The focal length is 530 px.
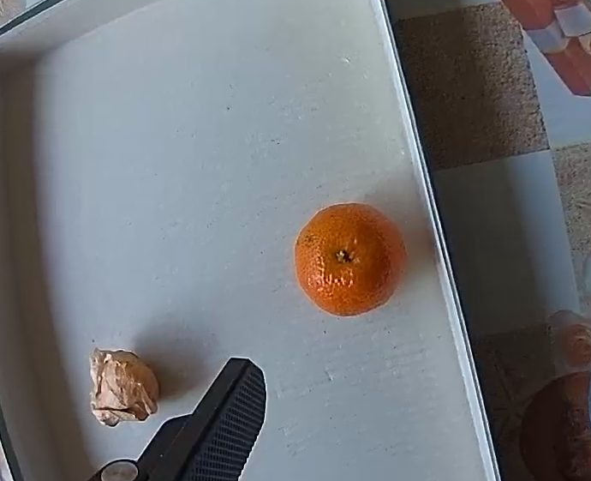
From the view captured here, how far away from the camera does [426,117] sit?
18.9 cm

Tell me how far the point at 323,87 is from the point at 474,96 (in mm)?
58

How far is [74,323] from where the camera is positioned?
0.222 m

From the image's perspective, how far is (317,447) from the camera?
0.627 feet

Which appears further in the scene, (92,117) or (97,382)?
(92,117)

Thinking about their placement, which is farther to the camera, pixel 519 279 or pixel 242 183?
pixel 242 183

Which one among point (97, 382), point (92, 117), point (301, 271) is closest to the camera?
point (301, 271)

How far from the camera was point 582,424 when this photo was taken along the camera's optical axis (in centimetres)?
16.8

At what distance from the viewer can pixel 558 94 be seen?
17.4 centimetres

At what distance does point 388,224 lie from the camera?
0.553 ft

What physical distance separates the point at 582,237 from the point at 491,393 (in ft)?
0.222

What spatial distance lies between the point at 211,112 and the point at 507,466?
0.594ft

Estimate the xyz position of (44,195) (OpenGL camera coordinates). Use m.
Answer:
(-0.121, 0.020, -0.230)

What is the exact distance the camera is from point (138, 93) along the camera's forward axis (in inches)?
8.62

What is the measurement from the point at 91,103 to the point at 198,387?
13.3 cm

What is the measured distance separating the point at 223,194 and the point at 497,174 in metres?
0.105

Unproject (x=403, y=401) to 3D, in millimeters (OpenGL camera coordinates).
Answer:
(38, -59, -184)

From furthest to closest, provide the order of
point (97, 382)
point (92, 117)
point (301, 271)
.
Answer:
point (92, 117) > point (97, 382) > point (301, 271)

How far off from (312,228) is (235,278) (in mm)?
46

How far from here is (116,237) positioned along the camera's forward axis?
0.714ft

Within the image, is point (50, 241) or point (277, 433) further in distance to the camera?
point (50, 241)

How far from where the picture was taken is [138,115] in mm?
218

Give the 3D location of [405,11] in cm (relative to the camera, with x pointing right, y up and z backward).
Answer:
(4.0, 9.1, -19.3)
